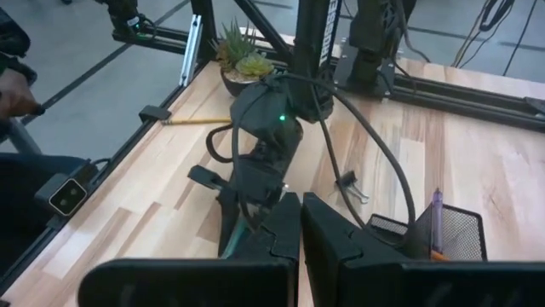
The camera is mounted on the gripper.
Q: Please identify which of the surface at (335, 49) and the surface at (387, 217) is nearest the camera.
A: the surface at (387, 217)
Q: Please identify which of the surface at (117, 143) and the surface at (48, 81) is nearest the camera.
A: the surface at (117, 143)
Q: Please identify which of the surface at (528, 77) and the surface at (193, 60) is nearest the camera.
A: the surface at (193, 60)
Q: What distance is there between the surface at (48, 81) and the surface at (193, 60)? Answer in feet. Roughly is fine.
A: 7 feet
